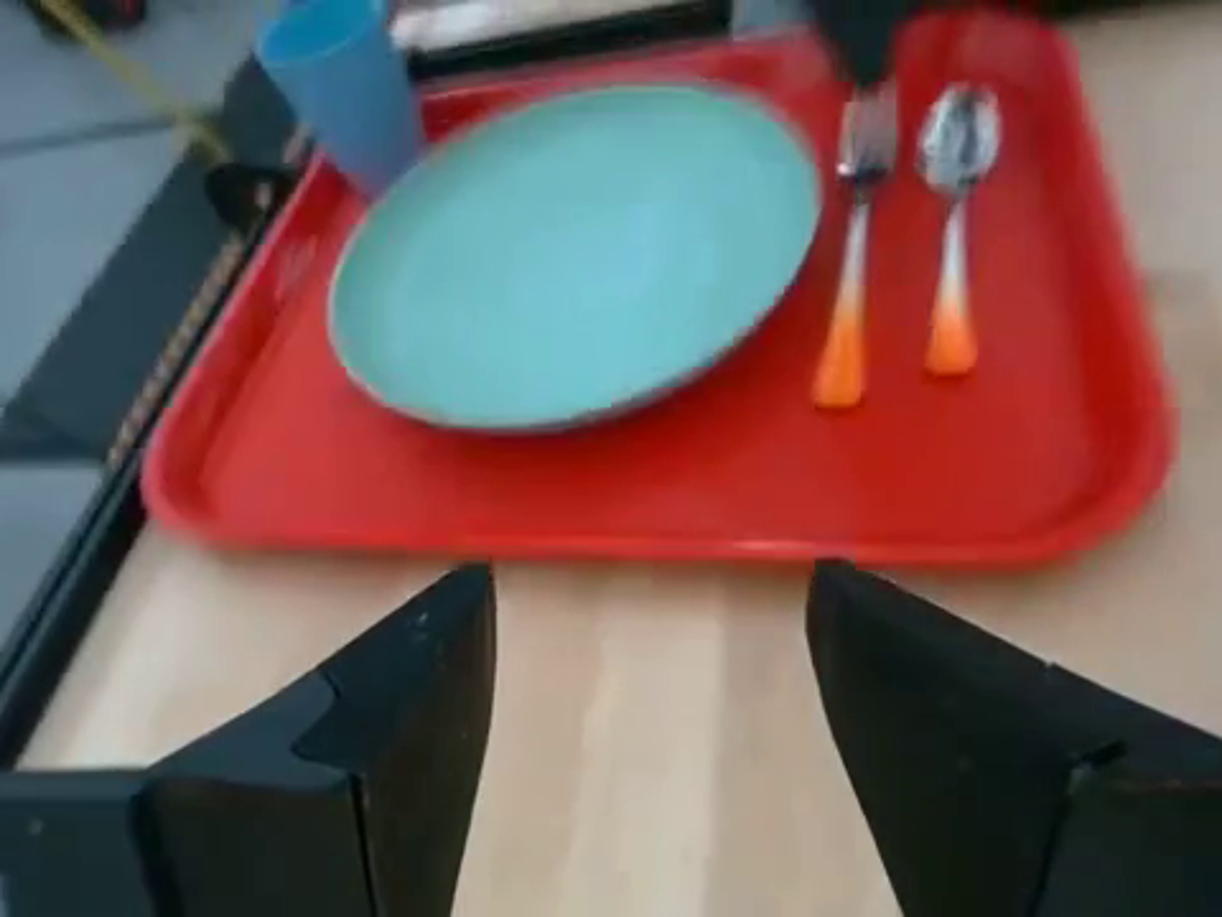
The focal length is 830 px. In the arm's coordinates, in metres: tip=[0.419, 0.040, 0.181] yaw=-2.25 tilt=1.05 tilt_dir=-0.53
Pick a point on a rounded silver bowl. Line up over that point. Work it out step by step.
Rounded silver bowl: at (953, 217)
Where the gripper would land: (767, 901)
Gap right in the image ~ 0.129 m
Gap up in the image ~ 0.279 m
Image right, in the arm's axes = (cos(yaw), sin(yaw)) = (cos(-2.25), sin(-2.25)) = (-0.628, -0.778)
Image up, in the arm's axes = (-sin(yaw), cos(yaw)) = (0.778, -0.628)
Move = gap right * image right + gap up * image up = 0.129 * (-0.628, -0.778) + 0.279 * (0.778, -0.628) = (0.136, -0.276) m
Goal = tip + move = (0.419, 0.040) + (0.136, -0.276) = (0.555, -0.236) m
Distance to move = sqrt(0.136**2 + (-0.276)**2) = 0.308 m
Lined up before the move (within 0.02 m)? 0.308 >= 0.02, so no
